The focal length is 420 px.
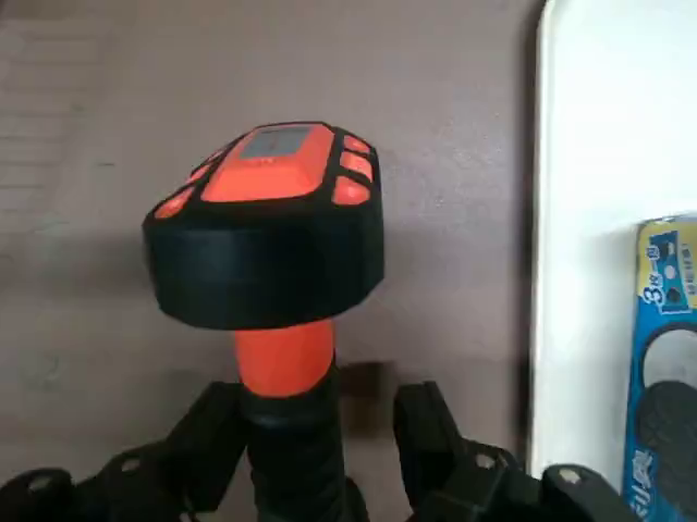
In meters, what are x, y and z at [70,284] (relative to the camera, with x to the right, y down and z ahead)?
(-0.135, 0.009, 0.201)

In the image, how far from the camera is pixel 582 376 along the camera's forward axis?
19.3 cm

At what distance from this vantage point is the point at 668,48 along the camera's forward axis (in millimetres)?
178

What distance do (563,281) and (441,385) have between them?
0.073 meters

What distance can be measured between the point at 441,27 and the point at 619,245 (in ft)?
0.408

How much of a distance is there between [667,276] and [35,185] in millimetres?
282

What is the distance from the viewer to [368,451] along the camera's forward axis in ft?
0.667

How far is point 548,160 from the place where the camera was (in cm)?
18.5

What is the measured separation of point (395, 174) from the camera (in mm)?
189

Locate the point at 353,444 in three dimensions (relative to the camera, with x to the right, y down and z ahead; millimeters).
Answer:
(1, 87, 203)

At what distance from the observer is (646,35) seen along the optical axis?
17.8 centimetres

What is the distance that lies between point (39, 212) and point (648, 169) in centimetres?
27.9

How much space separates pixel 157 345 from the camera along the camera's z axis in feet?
0.663

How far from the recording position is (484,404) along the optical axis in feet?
0.650
